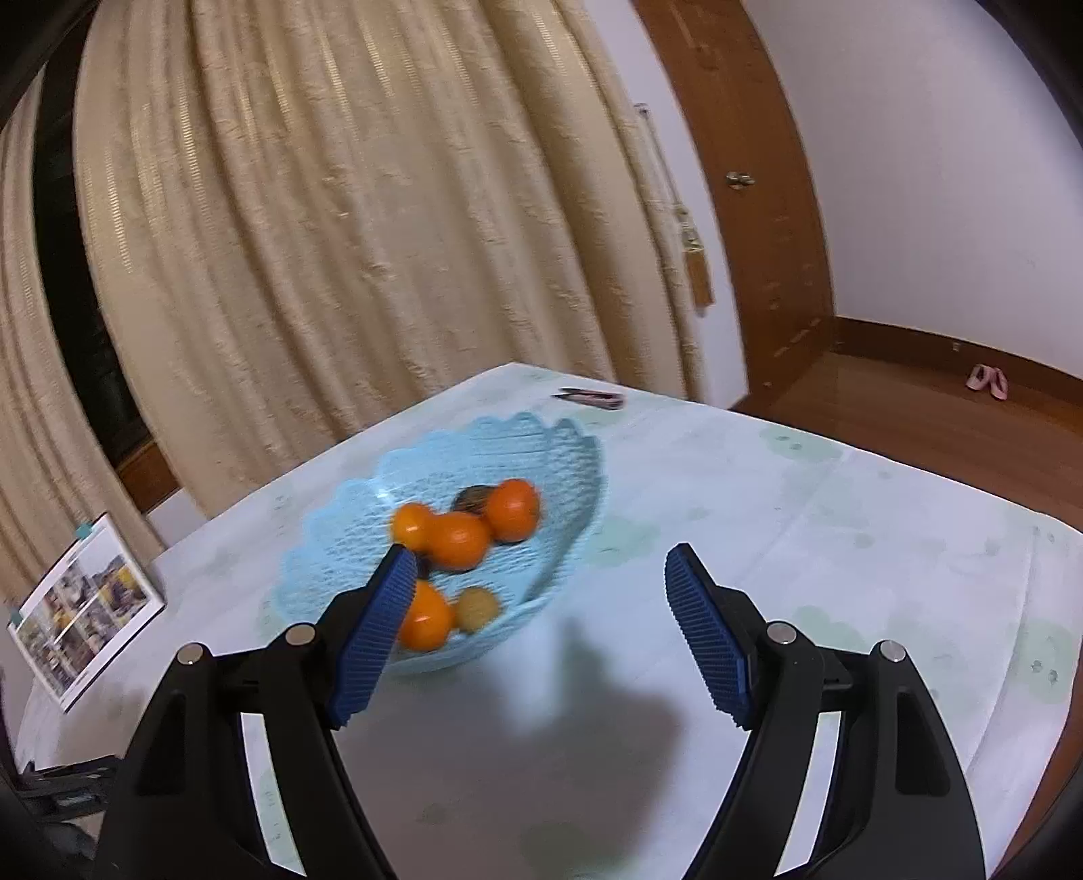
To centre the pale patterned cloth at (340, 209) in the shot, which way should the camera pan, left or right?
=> left
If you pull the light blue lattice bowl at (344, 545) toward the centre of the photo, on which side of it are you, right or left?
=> right
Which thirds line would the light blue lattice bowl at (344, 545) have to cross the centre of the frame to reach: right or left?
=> right
